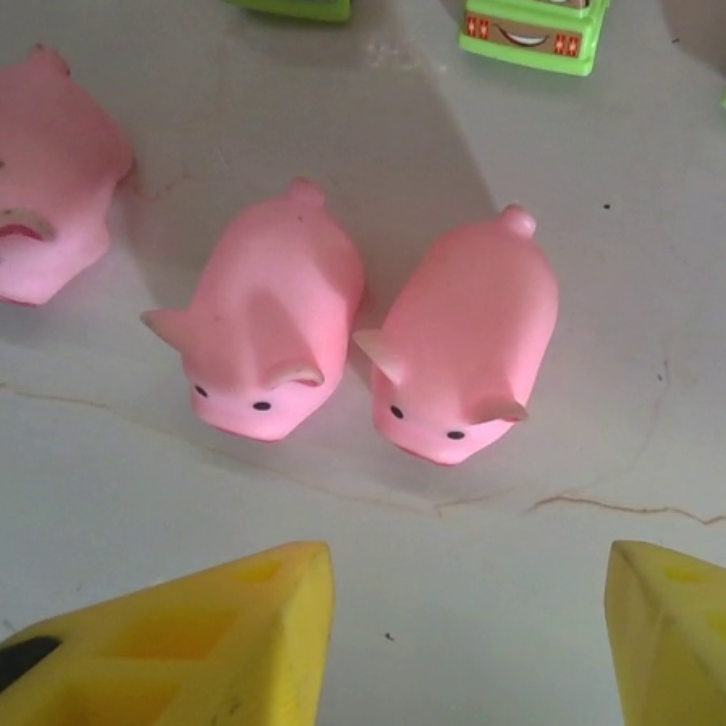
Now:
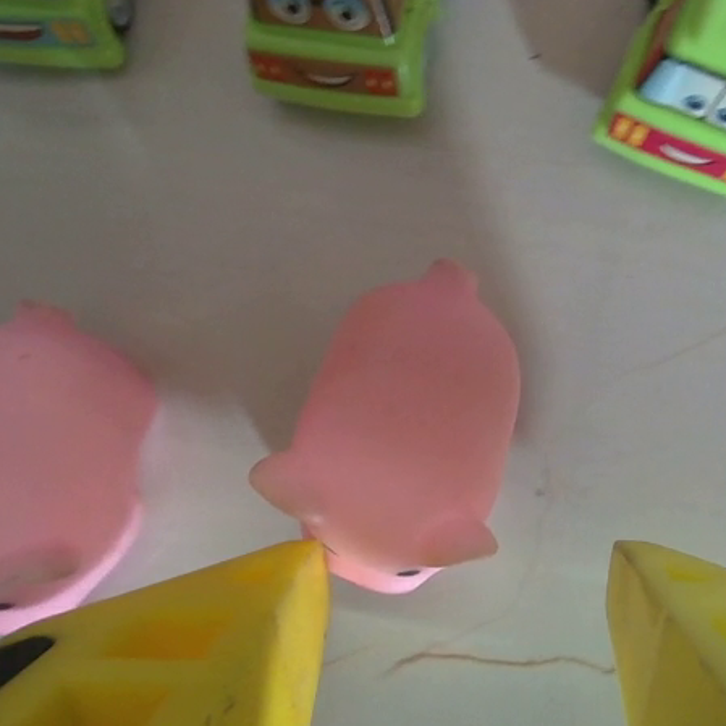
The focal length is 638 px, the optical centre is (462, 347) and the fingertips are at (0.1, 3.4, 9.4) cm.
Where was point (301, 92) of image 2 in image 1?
[498, 49]
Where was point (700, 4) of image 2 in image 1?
out of view
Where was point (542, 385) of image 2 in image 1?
[666, 294]
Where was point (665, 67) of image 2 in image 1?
out of view
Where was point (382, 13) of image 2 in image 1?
out of view
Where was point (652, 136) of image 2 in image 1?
out of view
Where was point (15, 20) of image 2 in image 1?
out of view
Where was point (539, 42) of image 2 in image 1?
[678, 30]
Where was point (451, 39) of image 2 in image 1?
[611, 22]
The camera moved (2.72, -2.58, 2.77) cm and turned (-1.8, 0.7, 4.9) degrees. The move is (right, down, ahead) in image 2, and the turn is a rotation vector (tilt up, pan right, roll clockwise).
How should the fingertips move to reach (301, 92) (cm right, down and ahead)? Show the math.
In image 1: (498, 49)
Lens distortion: small
With the camera's turn undone = (498, 49) rotated by (1.8, -0.7, -4.9) degrees = (464, 23)
Disparity in x = 464 - 301 = 163 px
Pixels from centre = 464 - 462 = 2 px
Depth = (focal length * move right - pixels from centre * move ahead) / disparity = (638 * 2.72 - 2 * 2.77) / 163 = (1735.36 - 5.54) / 163 = 1729.82 / 163 = 10.6 cm
Right of the camera = (x - centre x) * depth / focal length = (301 - 462) * 10.6 / 638 = -2.7 cm
Down from the camera = (y - centre y) * depth / focal length = (92 - 347) * 10.6 / 638 = -4.2 cm
From the fingertips = (right, down, depth) - fingertips = (-2.7, -4.2, 10.6) - (0.1, 3.4, 9.4) = (-2.8, -7.6, 1.2) cm
Is that point where the fingertips would close? no
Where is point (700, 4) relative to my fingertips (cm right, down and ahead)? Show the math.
In image 1: out of view, so can't triangulate
Depth ~ 8.3 cm
Right of the camera = (x - centre x) * depth / focal length = (700 - 462) * 8.3 / 638 = 3.1 cm
Down from the camera = (y - centre y) * depth / focal length = (4 - 347) * 8.3 / 638 = -4.5 cm
From the fingertips = (right, down, depth) - fingertips = (3.1, -4.5, 8.3) - (0.1, 3.4, 9.4) = (3.0, -7.9, -1.1) cm
Is that point where the fingertips would close? no
